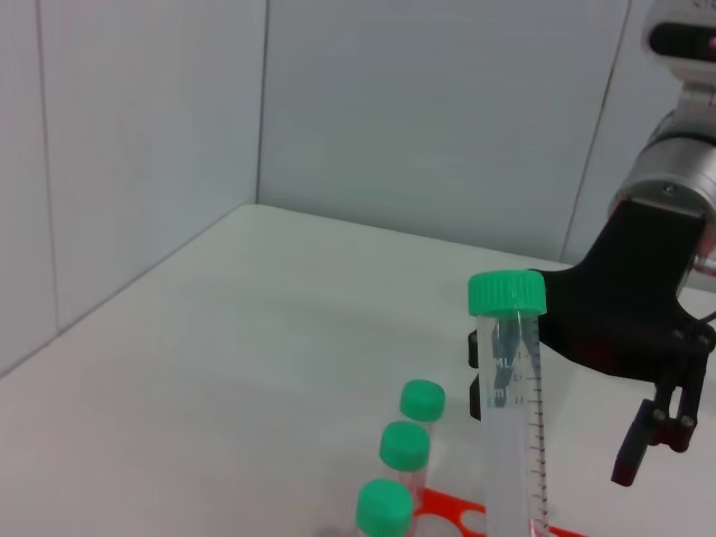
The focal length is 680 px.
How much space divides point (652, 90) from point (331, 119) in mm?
348

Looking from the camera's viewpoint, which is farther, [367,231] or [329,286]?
[367,231]

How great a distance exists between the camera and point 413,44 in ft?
2.457

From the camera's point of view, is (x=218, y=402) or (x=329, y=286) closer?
(x=218, y=402)

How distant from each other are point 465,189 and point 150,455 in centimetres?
50.5

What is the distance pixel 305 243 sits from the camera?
755mm

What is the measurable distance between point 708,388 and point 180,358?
0.432 metres

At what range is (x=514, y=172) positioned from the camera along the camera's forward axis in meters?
0.780

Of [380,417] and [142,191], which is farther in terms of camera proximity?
[142,191]

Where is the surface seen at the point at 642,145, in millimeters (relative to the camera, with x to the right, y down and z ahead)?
(315, -136, 741)

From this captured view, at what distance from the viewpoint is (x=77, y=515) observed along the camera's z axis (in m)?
0.372

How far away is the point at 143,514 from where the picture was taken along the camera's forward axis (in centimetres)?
37.8

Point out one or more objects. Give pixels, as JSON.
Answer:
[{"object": "held tube", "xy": [512, 402]}]

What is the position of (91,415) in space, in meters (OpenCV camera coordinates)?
(-0.169, 0.094, 0.448)

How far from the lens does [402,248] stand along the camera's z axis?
2.537ft

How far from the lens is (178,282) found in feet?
2.068

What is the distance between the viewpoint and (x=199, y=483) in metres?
0.404

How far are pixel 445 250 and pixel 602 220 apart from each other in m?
0.180
